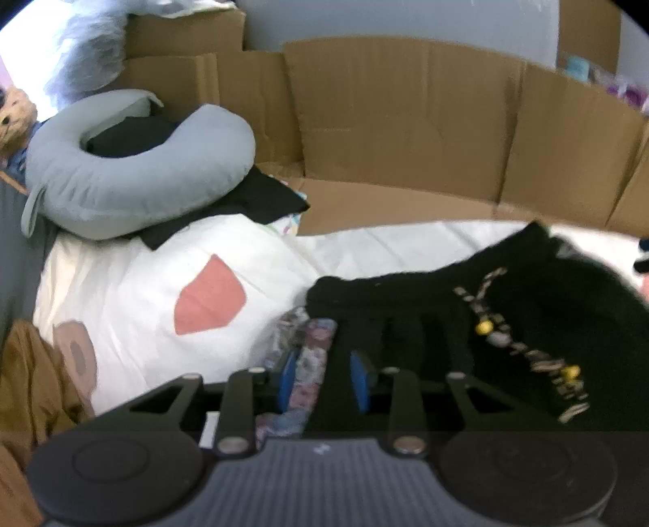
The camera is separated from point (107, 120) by 0.318 metres.
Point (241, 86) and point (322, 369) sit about 0.394 metres from each other.
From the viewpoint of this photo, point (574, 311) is 0.212 metres away.
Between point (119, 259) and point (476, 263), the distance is 0.412 metres.
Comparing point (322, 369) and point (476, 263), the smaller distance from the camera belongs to point (322, 369).
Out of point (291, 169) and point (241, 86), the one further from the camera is point (291, 169).
